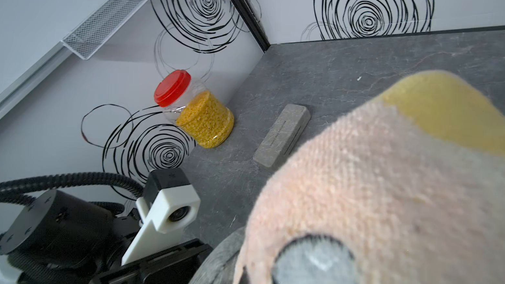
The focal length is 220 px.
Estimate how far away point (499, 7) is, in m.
0.41
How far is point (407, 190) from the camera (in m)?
0.05
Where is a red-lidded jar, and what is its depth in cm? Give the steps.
Position in the image: (195, 110)
Edges: (179, 126), (210, 91)
Size in the image = √((210 − 179)² + (126 − 91)²) = 47 px
True size ≈ 12.3 cm
Depth = focal length × true size ÷ size in the image = 220 × 12.3 ÷ 47 = 57.6 cm
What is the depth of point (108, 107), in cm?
60.5
